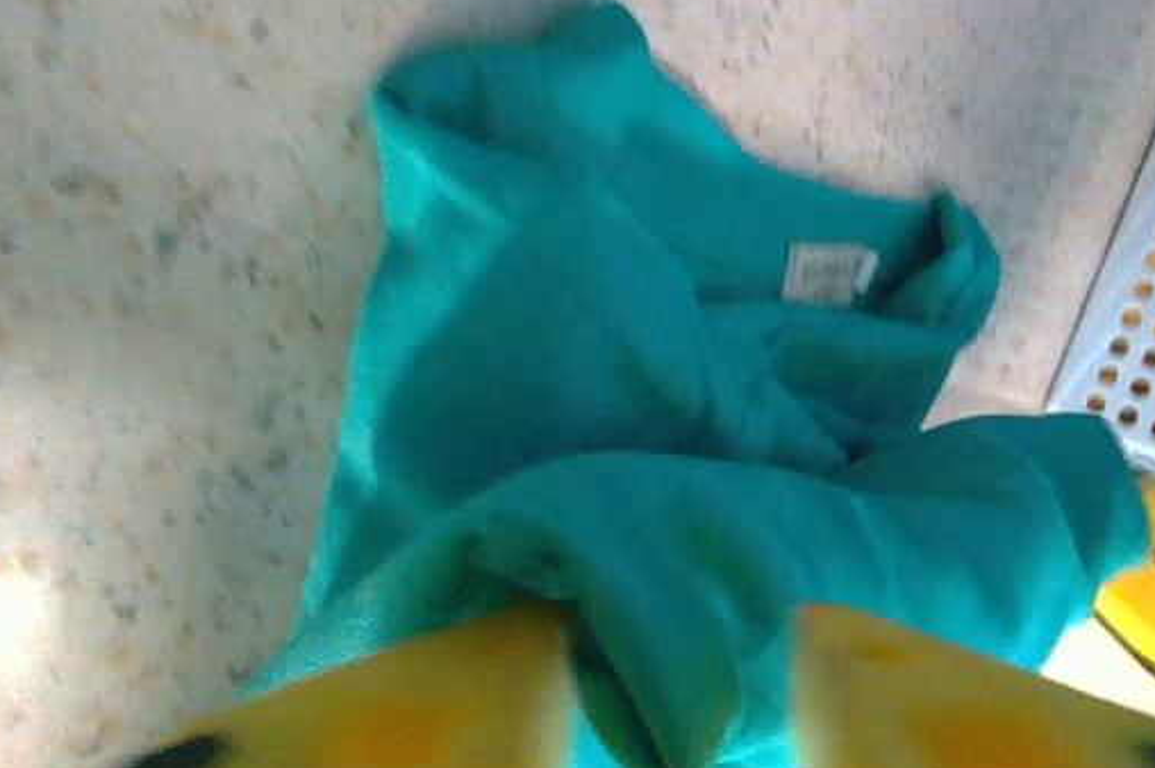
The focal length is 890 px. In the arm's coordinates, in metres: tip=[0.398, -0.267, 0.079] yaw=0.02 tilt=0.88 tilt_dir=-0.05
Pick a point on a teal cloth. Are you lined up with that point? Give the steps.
Teal cloth: at (601, 423)
Where the gripper would land if lowered vertically: (680, 650)
Gap right in the picture ≈ 0.026 m (measured in the arm's xy plane; from this camera angle, the point appears left of the landing spot)
Gap up in the picture ≈ -0.003 m
Picture right, in the arm's axes = (cos(yaw), sin(yaw)) = (cos(0.02), sin(0.02)) = (1.000, 0.020)
Picture up, in the arm's axes = (-sin(yaw), cos(yaw)) = (-0.020, 1.000)
Move = gap right × picture right + gap up × picture up = 0.026 × (1.000, 0.020) + (-0.003) × (-0.020, 1.000) = (0.026, -0.002) m
Goal = tip + move = (0.398, -0.267) + (0.026, -0.002) = (0.424, -0.269) m
Length of the move = √(0.026² + (-0.002)²) = 0.026 m
Lined up (within 0.02 m)? 0.026 ≥ 0.02, so no
